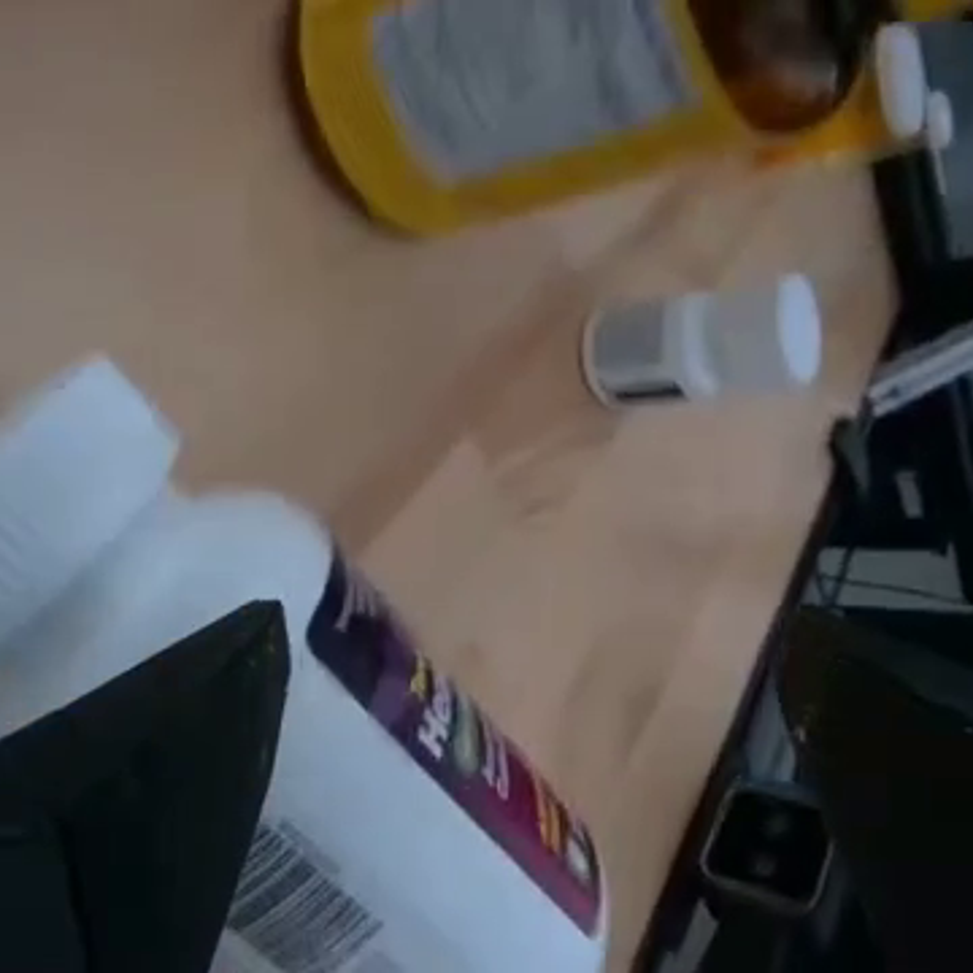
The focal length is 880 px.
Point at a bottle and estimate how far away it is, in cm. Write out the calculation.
Location: (498, 106)
Edge pixels: (312, 116), (825, 116)
Size in pixels = 825 - 312 = 513 px
Physical size: about 10.9 cm
Distance from the camera = focal length * physical size / size in pixels = 880 * 10.9 / 513 = 18.7 cm
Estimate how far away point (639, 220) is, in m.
0.333
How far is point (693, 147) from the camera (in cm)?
17.1
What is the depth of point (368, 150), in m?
0.198
